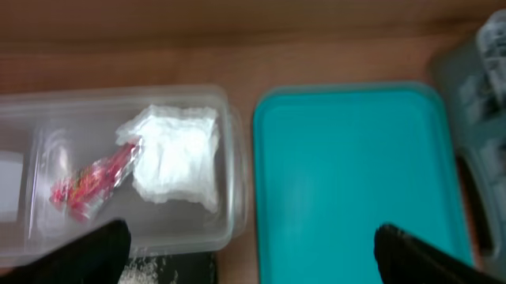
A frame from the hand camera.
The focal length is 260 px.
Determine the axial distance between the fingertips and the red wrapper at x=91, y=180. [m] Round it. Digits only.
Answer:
0.23
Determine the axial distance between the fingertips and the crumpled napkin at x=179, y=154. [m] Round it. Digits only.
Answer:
0.25
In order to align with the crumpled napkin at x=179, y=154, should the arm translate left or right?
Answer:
left
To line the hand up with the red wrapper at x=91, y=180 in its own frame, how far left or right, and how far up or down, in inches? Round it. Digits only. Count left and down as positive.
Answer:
9, 5
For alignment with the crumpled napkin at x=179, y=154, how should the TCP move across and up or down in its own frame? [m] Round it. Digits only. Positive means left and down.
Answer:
0.11, 0.10
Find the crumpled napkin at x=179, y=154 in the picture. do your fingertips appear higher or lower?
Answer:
lower
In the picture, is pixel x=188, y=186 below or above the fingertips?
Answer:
above
